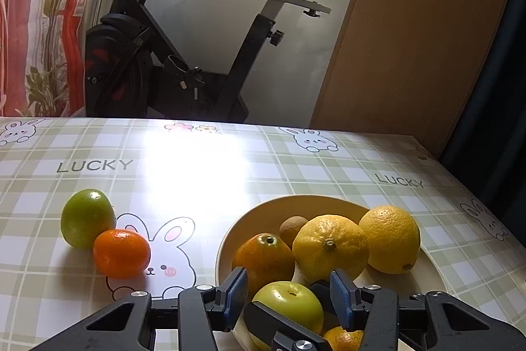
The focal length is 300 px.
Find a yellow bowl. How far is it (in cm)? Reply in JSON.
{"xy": [266, 216], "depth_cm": 25.6}
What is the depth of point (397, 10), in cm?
47.1
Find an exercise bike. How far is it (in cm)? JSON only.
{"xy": [122, 81], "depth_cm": 95.9}
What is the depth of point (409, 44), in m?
0.507
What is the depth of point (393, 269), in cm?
23.5
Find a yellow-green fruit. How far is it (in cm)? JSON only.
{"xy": [392, 232], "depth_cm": 23.2}
